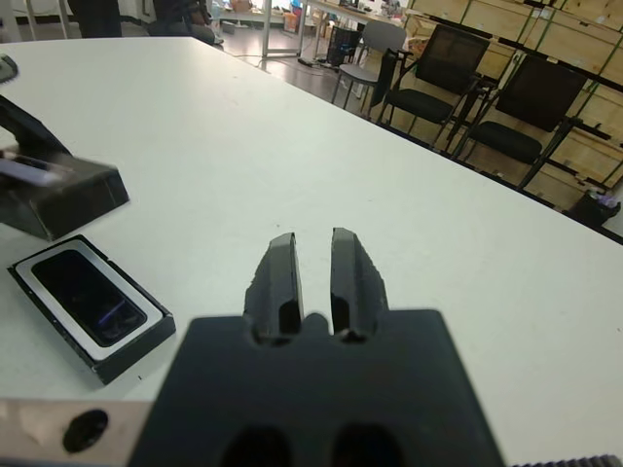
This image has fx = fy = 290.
In this image, the depth of the spot at pixel (x=433, y=111) is roughly 1.99 m.
The spot at pixel (x=504, y=364) has a depth from the camera of 0.25 m.
The real-world distance between the spot at pixel (x=397, y=79) and the spot at pixel (x=504, y=364) is approximately 2.42 m.
The depth of the spot at pixel (x=513, y=62) is 2.04 m.
The spot at pixel (x=194, y=306) has a depth from the camera of 0.22 m.
As for the spot at pixel (x=485, y=72) and the spot at pixel (x=202, y=204), the farther away is the spot at pixel (x=485, y=72).
The estimated depth of the spot at pixel (x=397, y=79) from the camera is 2.18 m.
